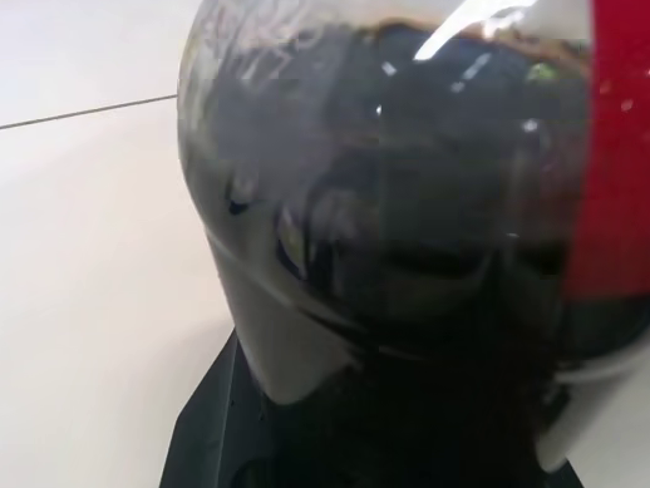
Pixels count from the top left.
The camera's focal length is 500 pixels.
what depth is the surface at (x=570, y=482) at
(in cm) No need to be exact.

8 centimetres

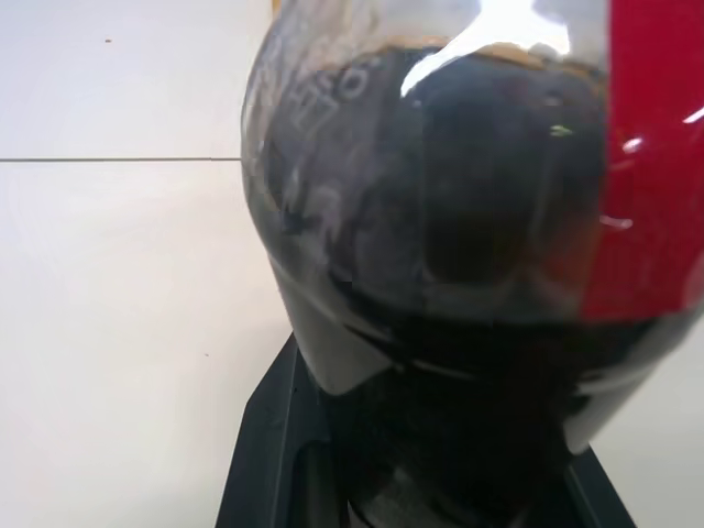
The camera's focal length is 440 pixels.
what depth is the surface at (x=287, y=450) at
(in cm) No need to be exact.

6 centimetres

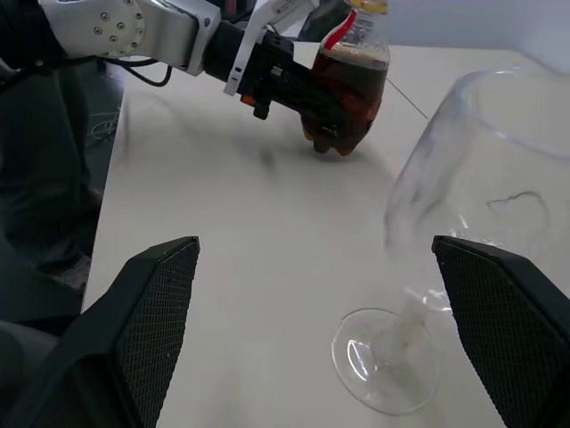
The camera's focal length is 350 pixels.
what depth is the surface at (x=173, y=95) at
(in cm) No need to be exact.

42 centimetres

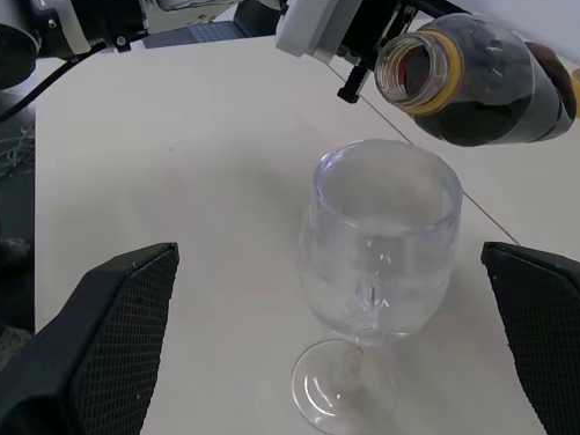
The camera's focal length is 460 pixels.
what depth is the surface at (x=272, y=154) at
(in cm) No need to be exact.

48 centimetres

